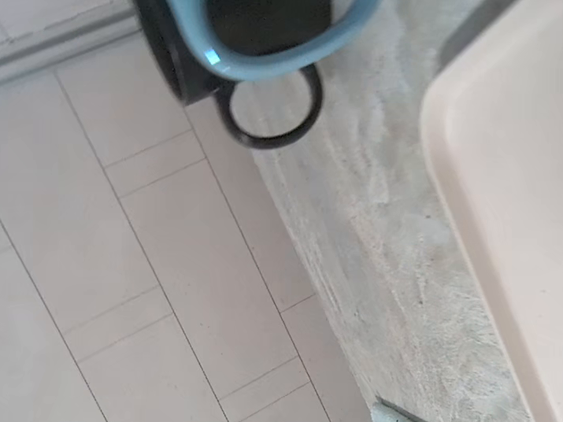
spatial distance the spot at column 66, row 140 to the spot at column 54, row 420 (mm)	320
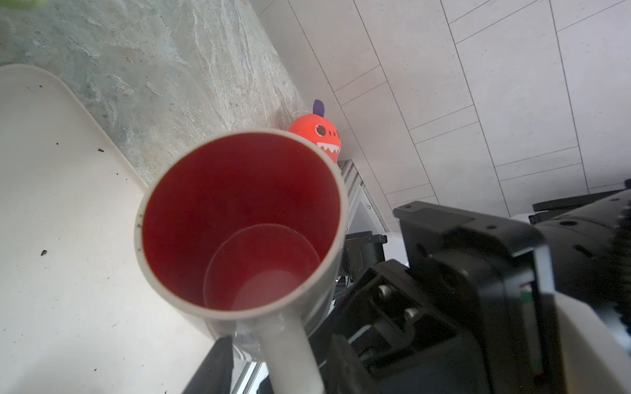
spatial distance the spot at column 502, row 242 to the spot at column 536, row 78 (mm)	631
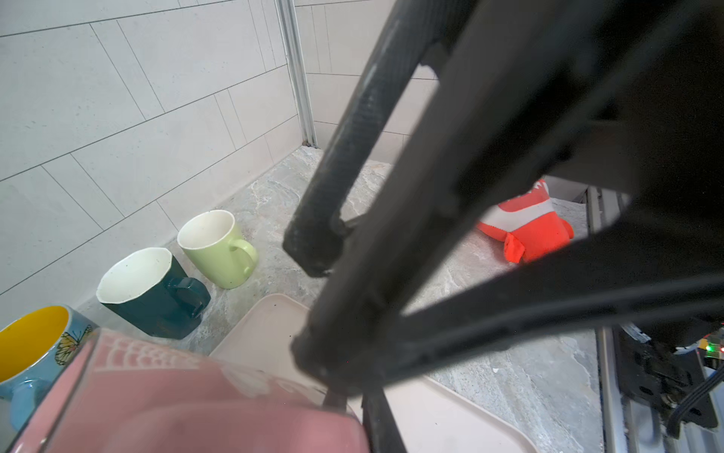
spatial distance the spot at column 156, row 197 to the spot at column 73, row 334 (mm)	318
